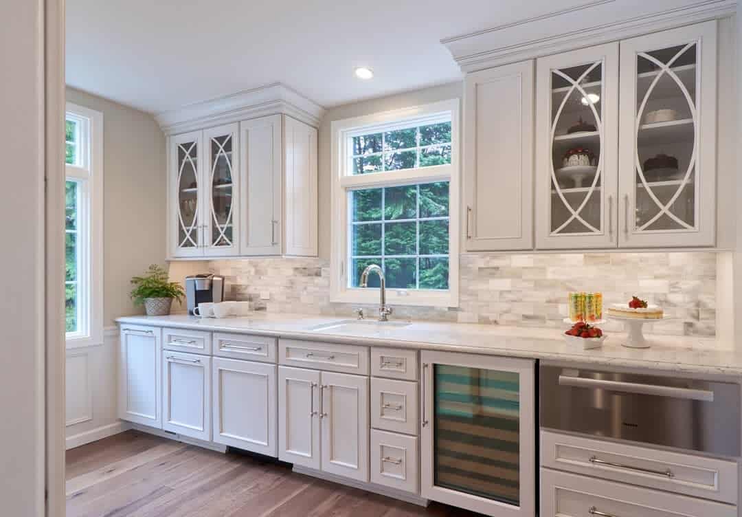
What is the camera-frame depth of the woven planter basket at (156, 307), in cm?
362.1
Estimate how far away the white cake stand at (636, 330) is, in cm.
213.7
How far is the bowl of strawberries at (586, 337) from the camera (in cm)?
210.0
